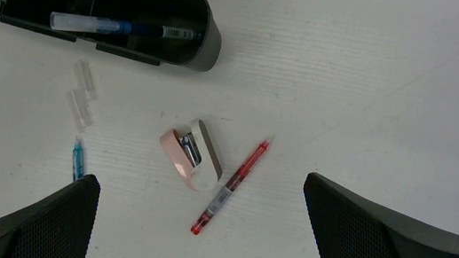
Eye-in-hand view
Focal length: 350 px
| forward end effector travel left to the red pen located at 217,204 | 79mm |
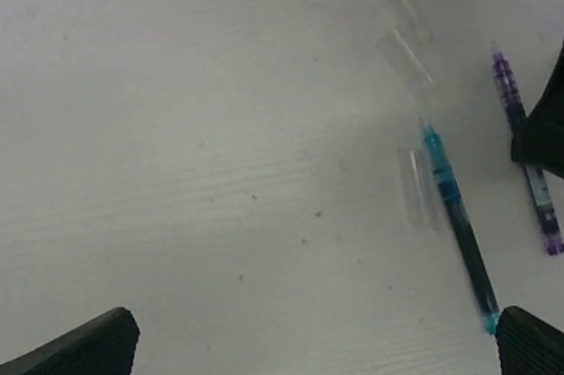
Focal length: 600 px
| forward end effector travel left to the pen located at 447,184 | 159mm |
